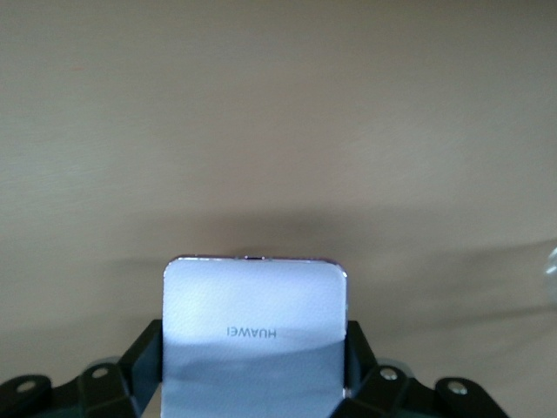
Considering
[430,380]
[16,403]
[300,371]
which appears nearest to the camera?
[16,403]

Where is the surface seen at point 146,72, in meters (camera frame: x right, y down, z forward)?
(-0.076, -0.079, 0.191)

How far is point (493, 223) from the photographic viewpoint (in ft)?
0.788

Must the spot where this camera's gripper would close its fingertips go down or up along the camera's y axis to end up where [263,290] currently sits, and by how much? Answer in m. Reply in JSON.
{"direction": "up", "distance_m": 0.028}

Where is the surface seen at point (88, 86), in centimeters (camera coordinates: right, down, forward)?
(-10.7, -6.9, 18.5)

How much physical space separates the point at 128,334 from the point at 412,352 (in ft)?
0.604

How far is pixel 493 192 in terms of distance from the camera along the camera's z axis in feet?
0.786

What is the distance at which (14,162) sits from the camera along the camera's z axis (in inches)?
7.03

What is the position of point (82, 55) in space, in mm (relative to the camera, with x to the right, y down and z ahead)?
(-109, -85, 184)

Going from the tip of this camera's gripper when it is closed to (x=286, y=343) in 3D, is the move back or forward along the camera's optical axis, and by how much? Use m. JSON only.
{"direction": "back", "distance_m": 0.032}

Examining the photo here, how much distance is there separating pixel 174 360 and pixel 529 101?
287 millimetres

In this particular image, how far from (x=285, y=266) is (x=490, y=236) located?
0.182m

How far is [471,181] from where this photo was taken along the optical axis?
0.236 m

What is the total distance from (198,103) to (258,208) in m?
0.071

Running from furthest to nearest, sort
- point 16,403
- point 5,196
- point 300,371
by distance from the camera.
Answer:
point 5,196 → point 300,371 → point 16,403

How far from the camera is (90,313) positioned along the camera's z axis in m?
0.188

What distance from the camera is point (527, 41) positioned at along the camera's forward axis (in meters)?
0.243

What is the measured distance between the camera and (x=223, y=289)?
13.4 centimetres

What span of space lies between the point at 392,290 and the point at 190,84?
18.3cm

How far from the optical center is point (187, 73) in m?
0.195

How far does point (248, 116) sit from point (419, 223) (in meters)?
0.133

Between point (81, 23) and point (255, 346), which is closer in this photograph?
point (255, 346)

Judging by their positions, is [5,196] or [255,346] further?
[5,196]

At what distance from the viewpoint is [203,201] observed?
19.9cm

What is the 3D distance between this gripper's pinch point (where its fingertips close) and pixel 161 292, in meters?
0.068

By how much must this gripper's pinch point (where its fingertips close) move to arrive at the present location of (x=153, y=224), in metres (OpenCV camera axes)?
(-0.062, -0.052, 0.030)

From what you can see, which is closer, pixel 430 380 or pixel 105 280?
pixel 105 280
